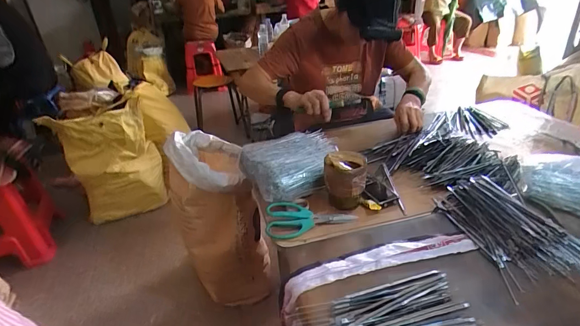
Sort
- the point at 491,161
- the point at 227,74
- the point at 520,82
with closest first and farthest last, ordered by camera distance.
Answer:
the point at 491,161
the point at 520,82
the point at 227,74

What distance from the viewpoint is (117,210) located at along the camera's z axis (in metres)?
1.677

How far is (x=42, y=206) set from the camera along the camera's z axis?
5.493ft

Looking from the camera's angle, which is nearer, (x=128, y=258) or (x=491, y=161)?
(x=491, y=161)

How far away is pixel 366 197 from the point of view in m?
0.760

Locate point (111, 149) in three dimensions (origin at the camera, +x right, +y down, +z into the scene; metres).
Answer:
(-0.826, -0.065, 1.579)

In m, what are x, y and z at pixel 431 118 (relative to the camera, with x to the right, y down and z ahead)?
(0.481, -0.152, 1.153)

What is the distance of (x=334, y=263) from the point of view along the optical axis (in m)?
0.584

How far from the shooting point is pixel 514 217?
634mm

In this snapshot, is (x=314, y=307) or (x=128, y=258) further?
(x=128, y=258)

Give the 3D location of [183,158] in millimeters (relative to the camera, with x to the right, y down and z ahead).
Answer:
(-337, -15, 1080)

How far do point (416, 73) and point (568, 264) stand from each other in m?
0.855

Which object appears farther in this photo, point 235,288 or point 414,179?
point 235,288

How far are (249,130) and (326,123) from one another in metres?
1.366

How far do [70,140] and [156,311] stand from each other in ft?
2.655

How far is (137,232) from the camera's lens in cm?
165.4

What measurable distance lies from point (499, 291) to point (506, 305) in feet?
0.081

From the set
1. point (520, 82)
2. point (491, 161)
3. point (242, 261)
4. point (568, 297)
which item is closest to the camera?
point (568, 297)

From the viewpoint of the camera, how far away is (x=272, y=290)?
125.0cm

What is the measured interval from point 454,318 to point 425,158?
0.477 metres

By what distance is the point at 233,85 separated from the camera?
2.202 metres

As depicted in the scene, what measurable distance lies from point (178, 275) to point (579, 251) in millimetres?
1331

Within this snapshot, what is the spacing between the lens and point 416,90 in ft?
3.686
